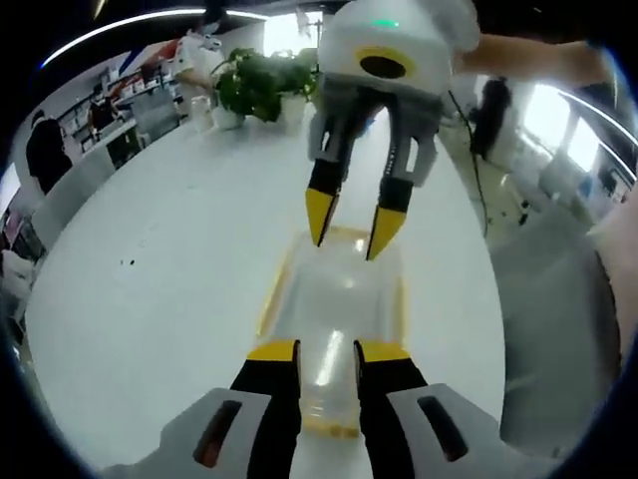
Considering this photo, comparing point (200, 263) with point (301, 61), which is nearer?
point (200, 263)

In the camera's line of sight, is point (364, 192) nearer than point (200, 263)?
No

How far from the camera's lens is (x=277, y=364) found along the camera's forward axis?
77 millimetres

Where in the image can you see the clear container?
[334,299]

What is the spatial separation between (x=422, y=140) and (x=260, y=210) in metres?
0.275

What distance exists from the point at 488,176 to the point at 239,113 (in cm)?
317.7

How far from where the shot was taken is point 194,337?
0.624 feet

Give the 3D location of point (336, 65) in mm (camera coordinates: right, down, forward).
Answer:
(7, -102, 92)

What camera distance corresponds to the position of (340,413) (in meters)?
0.152

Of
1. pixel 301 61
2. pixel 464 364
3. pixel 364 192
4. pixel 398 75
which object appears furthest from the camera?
pixel 301 61

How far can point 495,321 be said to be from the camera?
0.691 ft

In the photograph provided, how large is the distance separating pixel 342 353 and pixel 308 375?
0.138ft

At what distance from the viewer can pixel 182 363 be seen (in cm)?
16.6

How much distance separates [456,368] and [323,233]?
21.7cm

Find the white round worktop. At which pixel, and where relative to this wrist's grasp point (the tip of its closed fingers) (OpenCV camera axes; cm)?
(150, 280), offset (-25.8, 1.0, 10.5)

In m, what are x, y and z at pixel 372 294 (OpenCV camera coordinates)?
(0.056, 0.065, 0.243)

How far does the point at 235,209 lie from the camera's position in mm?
336

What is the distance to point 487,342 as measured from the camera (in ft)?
0.630

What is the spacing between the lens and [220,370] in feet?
0.559
